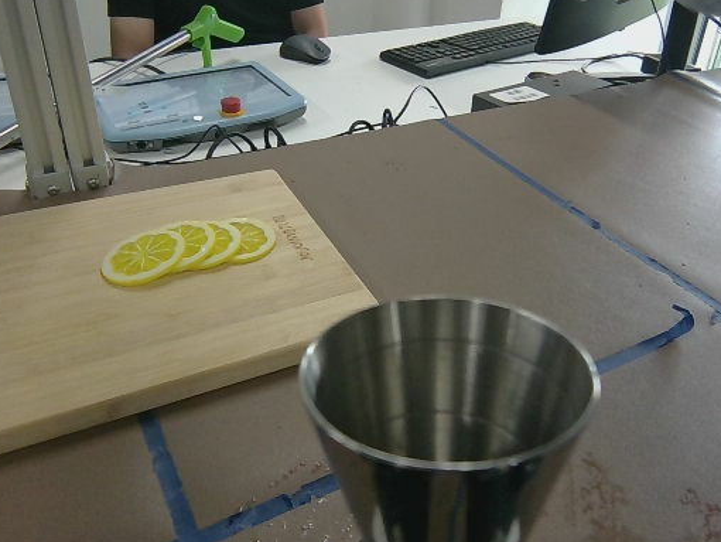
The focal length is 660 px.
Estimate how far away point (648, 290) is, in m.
0.51
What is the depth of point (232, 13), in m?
1.47
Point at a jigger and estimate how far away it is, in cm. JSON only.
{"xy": [450, 405], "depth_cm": 15.7}
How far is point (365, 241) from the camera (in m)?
0.55
